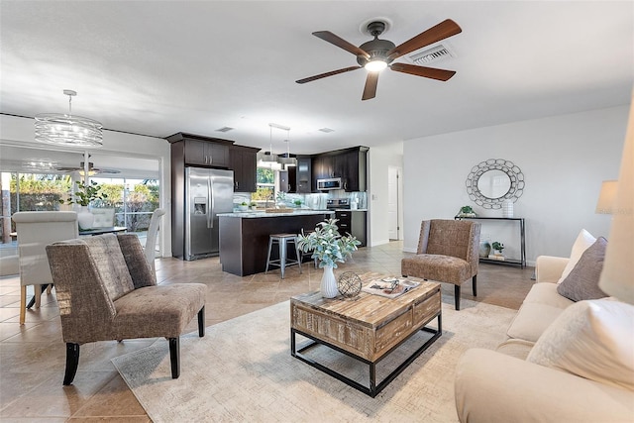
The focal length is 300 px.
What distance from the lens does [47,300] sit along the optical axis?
135 inches

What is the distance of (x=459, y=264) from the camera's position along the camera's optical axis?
121 inches

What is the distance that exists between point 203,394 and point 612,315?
189 centimetres

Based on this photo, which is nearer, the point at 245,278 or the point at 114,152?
the point at 245,278

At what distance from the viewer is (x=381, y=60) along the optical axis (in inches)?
88.4

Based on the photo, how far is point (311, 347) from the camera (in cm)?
226

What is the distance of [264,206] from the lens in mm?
7859

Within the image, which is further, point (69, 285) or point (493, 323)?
point (493, 323)

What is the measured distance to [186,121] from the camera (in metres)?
4.79

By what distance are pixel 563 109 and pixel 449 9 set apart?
3524mm

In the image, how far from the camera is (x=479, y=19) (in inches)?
85.3

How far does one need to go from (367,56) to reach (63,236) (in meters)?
3.33

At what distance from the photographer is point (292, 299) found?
2137 mm

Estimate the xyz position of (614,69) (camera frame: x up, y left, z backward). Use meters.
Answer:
(1.43, -3.00, -3.02)

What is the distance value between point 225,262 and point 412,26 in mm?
3937

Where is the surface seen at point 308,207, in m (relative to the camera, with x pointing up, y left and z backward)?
(0.11, 0.24, -8.41)

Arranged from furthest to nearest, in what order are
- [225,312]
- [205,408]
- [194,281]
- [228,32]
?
[194,281] > [225,312] > [228,32] > [205,408]

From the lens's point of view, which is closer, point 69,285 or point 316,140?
point 69,285

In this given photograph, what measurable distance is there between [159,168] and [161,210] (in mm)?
3157

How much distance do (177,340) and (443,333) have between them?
202cm

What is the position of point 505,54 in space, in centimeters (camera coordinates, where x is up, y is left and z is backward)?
(141, -170, -270)

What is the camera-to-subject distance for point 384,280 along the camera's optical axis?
8.11 feet

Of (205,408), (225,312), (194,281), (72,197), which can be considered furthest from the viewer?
(72,197)
